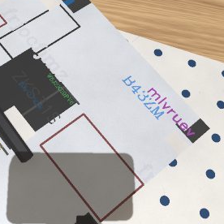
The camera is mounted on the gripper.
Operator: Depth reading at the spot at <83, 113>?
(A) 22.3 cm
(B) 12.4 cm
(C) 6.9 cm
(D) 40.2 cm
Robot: (A) 22.3 cm
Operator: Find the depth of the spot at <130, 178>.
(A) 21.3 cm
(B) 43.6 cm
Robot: (A) 21.3 cm
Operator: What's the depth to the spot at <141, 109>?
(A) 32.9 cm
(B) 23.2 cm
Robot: (B) 23.2 cm
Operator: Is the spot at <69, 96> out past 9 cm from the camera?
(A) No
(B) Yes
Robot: (B) Yes
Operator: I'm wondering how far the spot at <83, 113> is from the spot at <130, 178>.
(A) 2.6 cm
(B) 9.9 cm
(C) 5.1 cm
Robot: (C) 5.1 cm
